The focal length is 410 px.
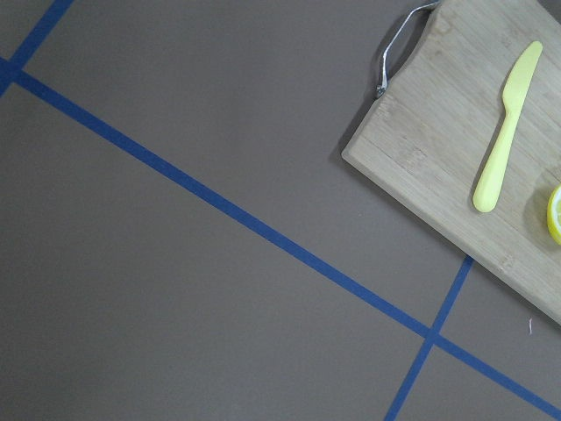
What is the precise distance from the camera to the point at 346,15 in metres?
0.348

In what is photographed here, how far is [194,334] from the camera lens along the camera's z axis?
0.313 metres

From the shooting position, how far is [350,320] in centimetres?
34.7

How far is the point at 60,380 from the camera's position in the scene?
0.289m

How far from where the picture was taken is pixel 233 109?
322mm

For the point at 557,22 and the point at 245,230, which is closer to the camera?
the point at 245,230

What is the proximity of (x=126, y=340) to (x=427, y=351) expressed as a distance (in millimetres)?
255

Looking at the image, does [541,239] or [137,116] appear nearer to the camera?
[137,116]

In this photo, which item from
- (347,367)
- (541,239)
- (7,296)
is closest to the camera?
(7,296)

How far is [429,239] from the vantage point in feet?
1.206

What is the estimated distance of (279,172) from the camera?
1.087ft

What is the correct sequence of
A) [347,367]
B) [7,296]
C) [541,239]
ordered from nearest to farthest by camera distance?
[7,296], [347,367], [541,239]

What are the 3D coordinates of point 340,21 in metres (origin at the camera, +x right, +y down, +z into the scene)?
(0.051, -0.163, 0.346)

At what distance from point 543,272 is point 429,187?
14.7 centimetres

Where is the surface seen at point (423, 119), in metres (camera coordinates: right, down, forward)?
(0.124, -0.081, 0.353)

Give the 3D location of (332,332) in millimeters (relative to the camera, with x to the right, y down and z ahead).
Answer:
(43, 101, 343)

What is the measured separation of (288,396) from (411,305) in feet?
0.433

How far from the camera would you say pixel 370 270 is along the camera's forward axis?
352mm

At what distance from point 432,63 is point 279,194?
17.9 cm

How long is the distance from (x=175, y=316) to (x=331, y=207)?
0.498 ft

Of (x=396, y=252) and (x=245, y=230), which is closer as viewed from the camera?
(x=245, y=230)

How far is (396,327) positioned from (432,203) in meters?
0.113

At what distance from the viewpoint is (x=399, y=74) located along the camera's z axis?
0.349 m
